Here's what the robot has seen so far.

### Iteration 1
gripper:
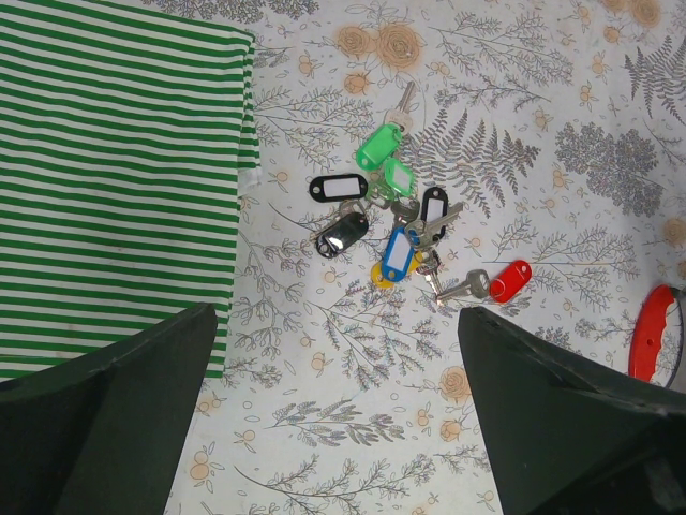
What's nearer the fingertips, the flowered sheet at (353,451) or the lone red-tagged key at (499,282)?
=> the flowered sheet

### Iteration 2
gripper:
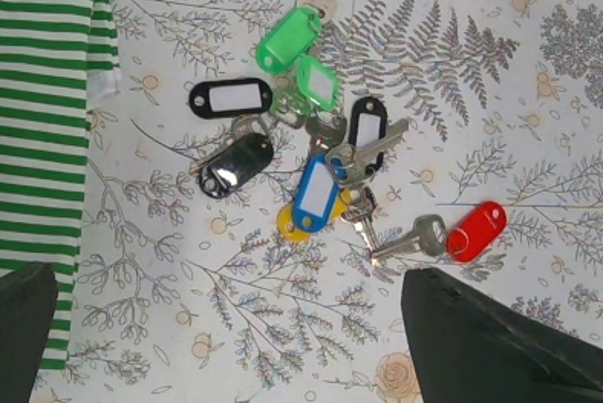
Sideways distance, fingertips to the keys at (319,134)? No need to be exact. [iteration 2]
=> right by 50 mm
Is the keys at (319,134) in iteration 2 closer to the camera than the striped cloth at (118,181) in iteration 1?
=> nope

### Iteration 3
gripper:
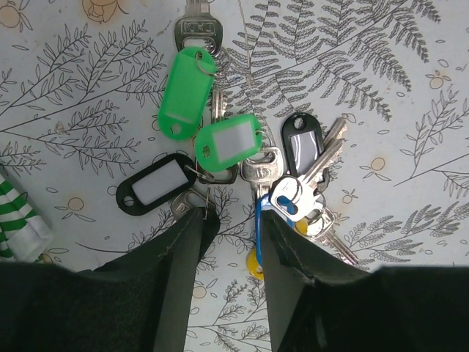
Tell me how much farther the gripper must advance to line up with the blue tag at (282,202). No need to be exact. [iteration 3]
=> approx. 13 mm
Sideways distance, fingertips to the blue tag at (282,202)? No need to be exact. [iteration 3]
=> right by 30 mm
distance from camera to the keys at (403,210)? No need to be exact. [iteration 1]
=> approx. 353 mm
